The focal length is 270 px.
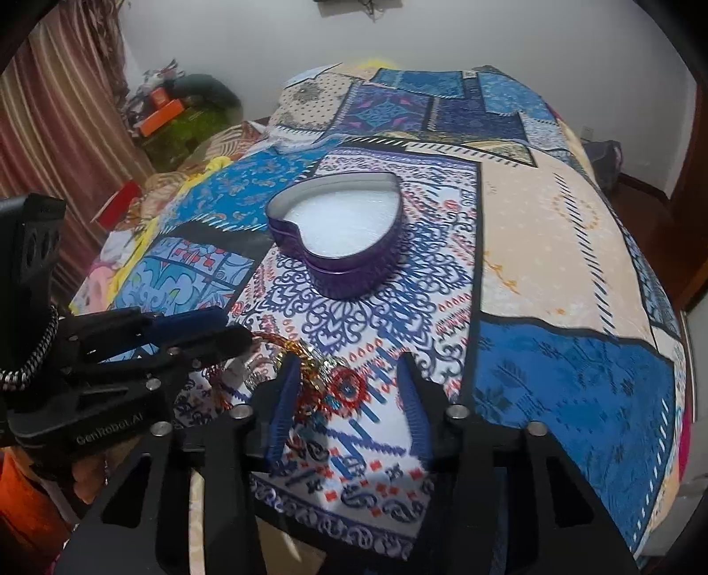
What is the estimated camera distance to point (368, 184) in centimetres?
19.4

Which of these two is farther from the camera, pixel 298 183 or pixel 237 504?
pixel 298 183

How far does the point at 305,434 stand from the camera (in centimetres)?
11.5

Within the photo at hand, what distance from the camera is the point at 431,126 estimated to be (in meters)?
0.42

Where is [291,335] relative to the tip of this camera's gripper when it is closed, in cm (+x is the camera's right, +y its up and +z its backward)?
(-3.3, 1.1, -2.9)

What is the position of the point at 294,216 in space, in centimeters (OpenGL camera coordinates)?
(-3.7, 5.5, -19.1)

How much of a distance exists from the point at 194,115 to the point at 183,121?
0.09 meters

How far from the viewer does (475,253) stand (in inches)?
6.88

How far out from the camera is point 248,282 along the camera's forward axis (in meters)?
0.21

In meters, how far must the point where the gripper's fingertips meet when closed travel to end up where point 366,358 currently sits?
0.01

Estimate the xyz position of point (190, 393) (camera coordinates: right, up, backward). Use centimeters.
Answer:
(-9.5, -6.2, -14.1)

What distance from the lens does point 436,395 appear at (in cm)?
8.6

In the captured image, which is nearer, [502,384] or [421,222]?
[502,384]

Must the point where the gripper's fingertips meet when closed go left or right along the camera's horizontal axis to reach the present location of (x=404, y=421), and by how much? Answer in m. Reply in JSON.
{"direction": "right", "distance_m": 0.025}

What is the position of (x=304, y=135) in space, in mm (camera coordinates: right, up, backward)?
(-84, 324, -495)

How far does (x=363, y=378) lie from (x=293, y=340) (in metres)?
0.05

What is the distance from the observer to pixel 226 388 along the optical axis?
14.4 centimetres

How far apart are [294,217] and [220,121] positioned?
5.878 ft

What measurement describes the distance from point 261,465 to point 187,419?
9.8 centimetres

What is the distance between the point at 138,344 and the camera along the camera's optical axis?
0.422 feet

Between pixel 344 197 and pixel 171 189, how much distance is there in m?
0.91

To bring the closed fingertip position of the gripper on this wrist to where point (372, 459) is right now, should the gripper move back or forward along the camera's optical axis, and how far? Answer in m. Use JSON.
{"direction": "back", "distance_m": 0.030}

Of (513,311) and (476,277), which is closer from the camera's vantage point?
(513,311)

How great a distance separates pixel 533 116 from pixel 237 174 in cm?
62.8

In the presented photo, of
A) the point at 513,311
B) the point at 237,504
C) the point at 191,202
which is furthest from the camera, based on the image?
the point at 191,202

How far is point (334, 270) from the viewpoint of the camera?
15.0 centimetres

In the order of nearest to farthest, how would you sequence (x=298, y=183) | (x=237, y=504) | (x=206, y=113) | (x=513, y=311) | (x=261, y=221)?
(x=237, y=504) → (x=513, y=311) → (x=298, y=183) → (x=261, y=221) → (x=206, y=113)
